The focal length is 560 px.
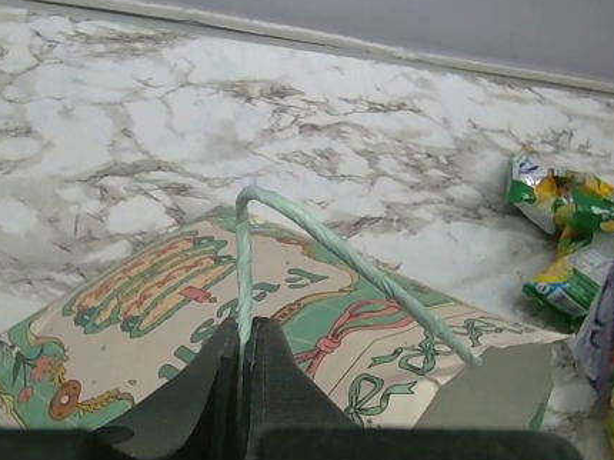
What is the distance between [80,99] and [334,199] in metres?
0.266

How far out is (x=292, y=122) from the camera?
59.9 centimetres

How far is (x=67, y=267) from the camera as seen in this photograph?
1.450ft

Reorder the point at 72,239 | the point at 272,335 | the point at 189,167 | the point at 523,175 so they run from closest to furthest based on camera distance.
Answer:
the point at 272,335
the point at 72,239
the point at 189,167
the point at 523,175

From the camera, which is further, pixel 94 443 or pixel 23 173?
pixel 23 173

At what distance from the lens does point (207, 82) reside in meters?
0.598

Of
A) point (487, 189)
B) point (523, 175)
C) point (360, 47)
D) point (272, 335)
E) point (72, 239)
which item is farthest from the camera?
point (360, 47)

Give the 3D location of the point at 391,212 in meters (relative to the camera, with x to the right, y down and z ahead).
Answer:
(0.085, -0.017, 0.570)

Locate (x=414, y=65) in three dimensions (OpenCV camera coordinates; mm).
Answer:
(133, -205, 717)

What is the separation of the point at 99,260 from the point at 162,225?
0.209 ft

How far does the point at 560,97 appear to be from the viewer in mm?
762

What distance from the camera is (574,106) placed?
2.496 feet

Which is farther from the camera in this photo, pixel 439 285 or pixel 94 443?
pixel 439 285

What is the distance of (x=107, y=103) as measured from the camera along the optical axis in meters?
0.544

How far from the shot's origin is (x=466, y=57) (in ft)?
2.483

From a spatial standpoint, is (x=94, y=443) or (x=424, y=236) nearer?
(x=94, y=443)

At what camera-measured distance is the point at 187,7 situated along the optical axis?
25.74 inches

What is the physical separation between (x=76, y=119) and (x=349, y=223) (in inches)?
10.96

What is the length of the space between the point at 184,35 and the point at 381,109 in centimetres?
23.6

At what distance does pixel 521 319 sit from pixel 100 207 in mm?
405

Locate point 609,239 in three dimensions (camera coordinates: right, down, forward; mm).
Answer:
(281, 9, 536)

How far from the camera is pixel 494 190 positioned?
2.065 ft

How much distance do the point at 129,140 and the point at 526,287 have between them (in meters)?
0.398
